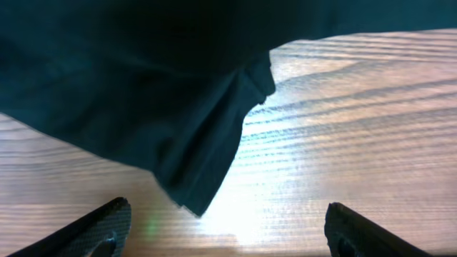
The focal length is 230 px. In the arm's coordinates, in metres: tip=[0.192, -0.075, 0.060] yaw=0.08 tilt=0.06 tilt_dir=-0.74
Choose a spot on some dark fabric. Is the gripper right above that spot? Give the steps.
Dark fabric: pixel (136, 77)
Spot straight below the gripper: (224, 135)
Error right in the picture ≈ -0.055 m
Error up in the picture ≈ 0.033 m
Picture right, in the arm's axes = (cos(yaw), sin(yaw)) = (cos(0.08), sin(0.08)) = (0.997, 0.080)
Picture up, in the arm's axes = (-sin(yaw), cos(yaw)) = (-0.080, 0.997)
Move = error right * picture right + error up * picture up = -0.055 * (0.997, 0.080) + 0.033 * (-0.080, 0.997) = (-0.057, 0.029) m
Goal = tip + move = (0.192, -0.075) + (-0.057, 0.029) = (0.135, -0.046) m
Distance to move = sqrt((-0.057)^2 + 0.029^2) = 0.064 m
Lined up (within 0.02 m)? 0.064 >= 0.02, so no
